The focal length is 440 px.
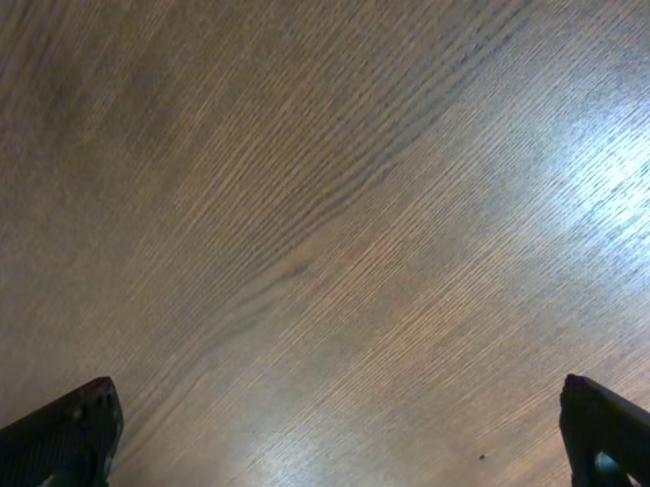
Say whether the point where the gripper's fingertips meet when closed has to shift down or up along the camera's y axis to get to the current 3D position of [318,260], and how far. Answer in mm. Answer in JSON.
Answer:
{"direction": "up", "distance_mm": 25}

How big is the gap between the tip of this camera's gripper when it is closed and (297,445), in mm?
249

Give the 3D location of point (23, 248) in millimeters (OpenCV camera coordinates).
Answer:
(-175, 3, 256)

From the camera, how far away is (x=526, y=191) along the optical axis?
0.237 metres

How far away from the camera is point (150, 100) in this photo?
0.723 feet

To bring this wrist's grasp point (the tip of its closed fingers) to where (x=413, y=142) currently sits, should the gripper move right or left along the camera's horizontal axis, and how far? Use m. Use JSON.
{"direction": "right", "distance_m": 0.045}

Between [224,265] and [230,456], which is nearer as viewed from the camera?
[224,265]

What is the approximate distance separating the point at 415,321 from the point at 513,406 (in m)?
0.101

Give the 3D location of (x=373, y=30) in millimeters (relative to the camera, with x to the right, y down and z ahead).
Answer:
(23, -101, 206)

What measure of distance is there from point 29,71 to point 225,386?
8.38 inches

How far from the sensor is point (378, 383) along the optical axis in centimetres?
29.2

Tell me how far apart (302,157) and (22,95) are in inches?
5.67

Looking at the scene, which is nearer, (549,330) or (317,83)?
(317,83)

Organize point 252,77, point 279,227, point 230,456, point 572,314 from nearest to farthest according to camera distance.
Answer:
point 252,77, point 279,227, point 572,314, point 230,456

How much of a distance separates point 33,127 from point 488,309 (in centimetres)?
27.3

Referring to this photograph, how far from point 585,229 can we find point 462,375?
119 mm

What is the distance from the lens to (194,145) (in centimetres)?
22.9

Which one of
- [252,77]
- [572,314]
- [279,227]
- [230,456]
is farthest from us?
[230,456]

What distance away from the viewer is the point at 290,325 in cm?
27.5

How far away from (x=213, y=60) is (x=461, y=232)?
158 millimetres

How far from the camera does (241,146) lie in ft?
0.752

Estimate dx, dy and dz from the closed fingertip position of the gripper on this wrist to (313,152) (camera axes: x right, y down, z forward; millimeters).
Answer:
(-7, -82, 135)

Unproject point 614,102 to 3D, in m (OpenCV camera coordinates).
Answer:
(0.146, -0.071, 0.217)

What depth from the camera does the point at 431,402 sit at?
0.298 m

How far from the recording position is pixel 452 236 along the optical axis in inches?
9.77

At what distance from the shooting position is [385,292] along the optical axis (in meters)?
0.264

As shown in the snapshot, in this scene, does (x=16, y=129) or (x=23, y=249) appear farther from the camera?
(x=23, y=249)
